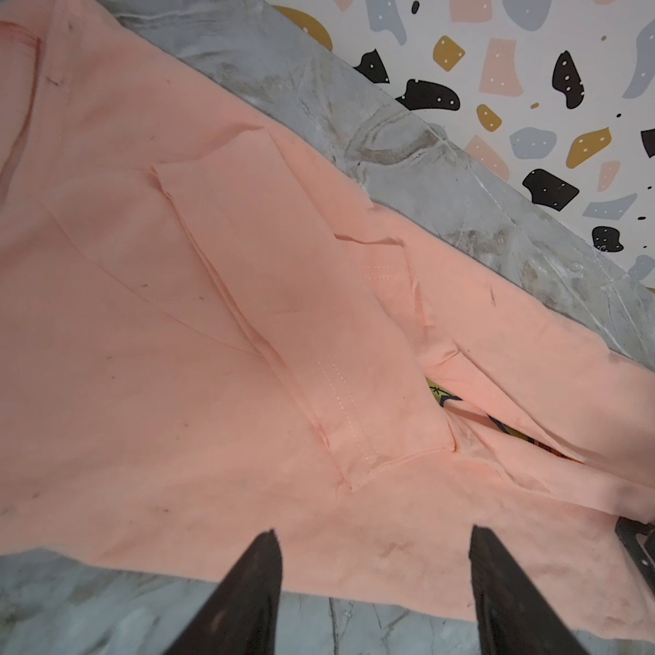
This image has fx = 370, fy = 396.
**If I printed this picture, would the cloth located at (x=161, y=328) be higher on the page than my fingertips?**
yes

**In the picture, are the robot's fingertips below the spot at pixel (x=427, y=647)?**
no

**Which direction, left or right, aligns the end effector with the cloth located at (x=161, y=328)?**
left

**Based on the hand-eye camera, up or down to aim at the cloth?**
up

